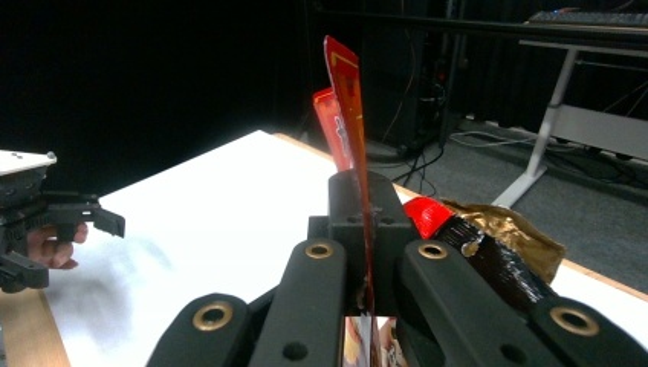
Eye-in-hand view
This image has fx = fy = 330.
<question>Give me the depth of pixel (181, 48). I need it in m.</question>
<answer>1.218 m.</answer>
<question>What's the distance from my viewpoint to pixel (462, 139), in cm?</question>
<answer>206.2 cm.</answer>
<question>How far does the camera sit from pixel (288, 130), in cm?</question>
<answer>180.0 cm.</answer>
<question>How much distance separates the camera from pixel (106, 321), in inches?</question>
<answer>15.9 in.</answer>
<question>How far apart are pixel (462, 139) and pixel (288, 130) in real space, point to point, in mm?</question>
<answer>1087 mm.</answer>
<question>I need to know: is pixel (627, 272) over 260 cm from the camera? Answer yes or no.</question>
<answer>No.</answer>
